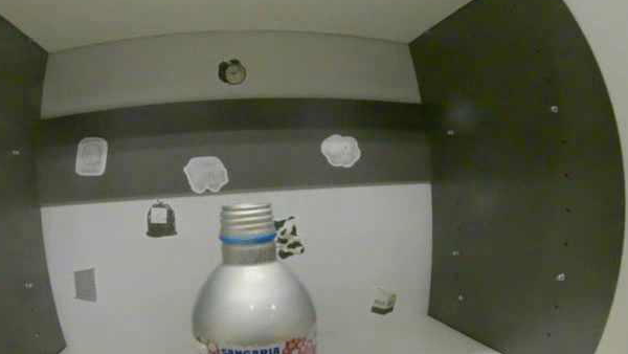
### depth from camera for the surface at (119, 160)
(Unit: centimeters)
Maybe 32 centimeters.

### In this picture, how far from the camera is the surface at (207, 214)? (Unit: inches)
The depth is 14 inches.

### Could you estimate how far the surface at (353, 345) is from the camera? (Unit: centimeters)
34 centimeters, roughly.

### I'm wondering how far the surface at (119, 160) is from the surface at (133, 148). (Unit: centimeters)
approx 2 centimeters

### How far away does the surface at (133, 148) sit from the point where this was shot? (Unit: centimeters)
Roughly 33 centimeters.

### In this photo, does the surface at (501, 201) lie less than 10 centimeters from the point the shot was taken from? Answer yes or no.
no

